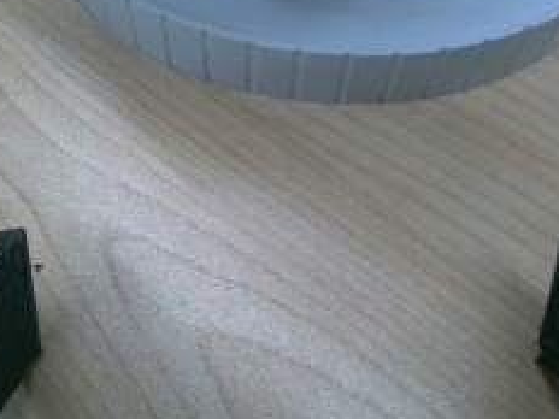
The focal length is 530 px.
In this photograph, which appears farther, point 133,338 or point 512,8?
point 512,8

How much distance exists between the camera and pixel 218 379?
0.092m

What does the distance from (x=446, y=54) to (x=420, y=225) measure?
0.037 m

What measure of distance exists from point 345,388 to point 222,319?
2.5 cm

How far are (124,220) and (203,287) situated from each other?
0.022m

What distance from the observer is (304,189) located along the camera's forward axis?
0.111m

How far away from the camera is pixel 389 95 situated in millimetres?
120

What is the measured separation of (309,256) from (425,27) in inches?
2.19

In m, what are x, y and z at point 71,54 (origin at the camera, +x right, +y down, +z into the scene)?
(-0.051, -0.038, 0.125)

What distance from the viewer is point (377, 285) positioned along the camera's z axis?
0.102 m

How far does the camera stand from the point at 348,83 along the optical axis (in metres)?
0.116

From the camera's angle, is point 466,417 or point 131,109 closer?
point 466,417

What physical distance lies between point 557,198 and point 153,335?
0.285 ft

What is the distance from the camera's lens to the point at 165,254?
4.02 inches

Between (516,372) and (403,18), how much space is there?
0.075m

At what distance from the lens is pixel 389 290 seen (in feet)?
0.333

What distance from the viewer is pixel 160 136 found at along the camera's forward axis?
0.377ft

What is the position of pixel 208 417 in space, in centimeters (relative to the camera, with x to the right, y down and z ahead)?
(-1.2, 3.6, 8.9)

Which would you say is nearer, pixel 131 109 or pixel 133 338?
pixel 133 338

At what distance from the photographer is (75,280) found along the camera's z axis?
0.323ft

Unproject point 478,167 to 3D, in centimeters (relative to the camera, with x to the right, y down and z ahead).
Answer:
(4.2, -0.9, 11.6)
